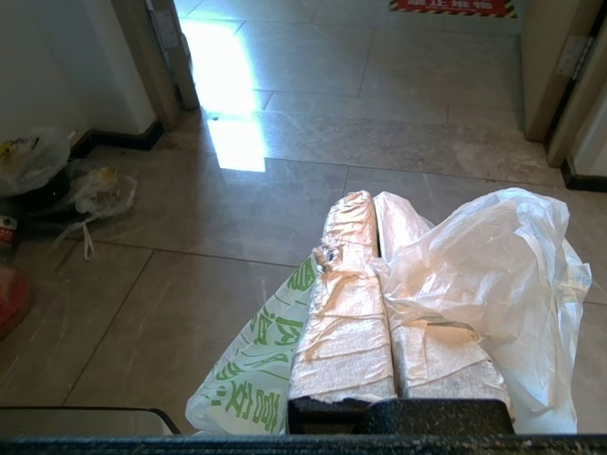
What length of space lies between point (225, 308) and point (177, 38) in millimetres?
844

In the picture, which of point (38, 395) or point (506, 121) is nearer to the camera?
point (38, 395)

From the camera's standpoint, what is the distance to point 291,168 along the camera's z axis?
1.176 m

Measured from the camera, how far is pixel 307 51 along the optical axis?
1695mm

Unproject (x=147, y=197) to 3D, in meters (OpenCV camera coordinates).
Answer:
(-0.414, -0.080, 1.128)

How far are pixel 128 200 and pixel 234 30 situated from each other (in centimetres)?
116.6

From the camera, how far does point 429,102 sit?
1375 millimetres

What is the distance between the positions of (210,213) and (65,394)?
49.0 centimetres

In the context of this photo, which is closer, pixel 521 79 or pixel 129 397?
pixel 129 397

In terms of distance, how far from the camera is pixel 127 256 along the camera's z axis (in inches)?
39.00

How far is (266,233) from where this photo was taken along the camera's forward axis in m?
1.011

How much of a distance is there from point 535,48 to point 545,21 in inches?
3.62

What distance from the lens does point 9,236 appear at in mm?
980

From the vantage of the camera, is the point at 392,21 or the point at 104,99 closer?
the point at 104,99

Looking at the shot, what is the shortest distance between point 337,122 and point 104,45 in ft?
2.197

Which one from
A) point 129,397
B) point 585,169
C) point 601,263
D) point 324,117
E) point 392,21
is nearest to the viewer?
point 129,397

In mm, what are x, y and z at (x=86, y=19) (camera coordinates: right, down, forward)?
(-516, -497, 1016)

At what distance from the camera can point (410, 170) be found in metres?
1.138

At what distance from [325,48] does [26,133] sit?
112.0 centimetres

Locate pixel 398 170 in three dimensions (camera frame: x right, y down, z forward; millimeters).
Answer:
(267, -162, 1141)

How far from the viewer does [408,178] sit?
1113mm

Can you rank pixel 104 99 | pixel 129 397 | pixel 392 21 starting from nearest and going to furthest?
pixel 129 397 < pixel 104 99 < pixel 392 21

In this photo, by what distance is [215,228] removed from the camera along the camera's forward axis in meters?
1.033
